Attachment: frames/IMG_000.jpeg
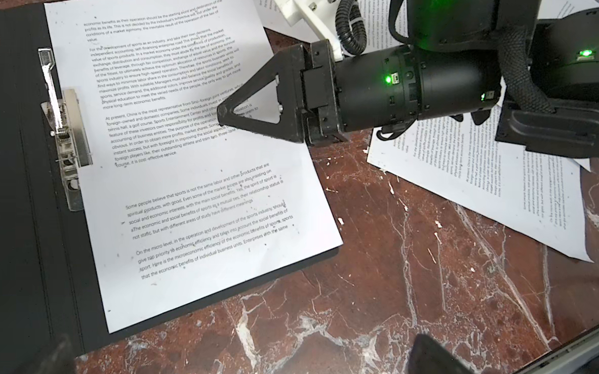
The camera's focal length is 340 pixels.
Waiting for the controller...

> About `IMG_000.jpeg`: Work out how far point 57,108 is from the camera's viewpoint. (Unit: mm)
264
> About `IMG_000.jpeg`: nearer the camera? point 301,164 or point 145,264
point 145,264
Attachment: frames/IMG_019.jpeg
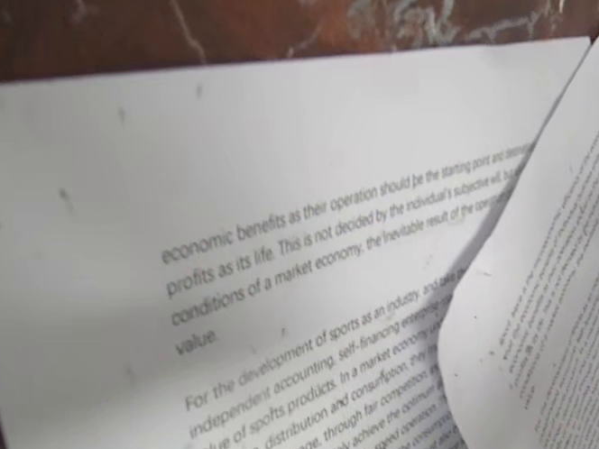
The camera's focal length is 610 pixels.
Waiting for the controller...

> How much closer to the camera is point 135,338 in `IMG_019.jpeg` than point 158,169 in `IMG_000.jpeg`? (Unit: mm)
194
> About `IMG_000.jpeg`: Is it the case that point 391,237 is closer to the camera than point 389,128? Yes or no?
No
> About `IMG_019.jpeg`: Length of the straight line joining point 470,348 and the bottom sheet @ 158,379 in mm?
105
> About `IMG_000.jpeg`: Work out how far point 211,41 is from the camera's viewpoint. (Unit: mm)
353
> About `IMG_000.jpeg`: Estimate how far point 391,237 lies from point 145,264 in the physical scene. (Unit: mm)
247
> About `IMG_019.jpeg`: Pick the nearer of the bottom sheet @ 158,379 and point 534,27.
bottom sheet @ 158,379
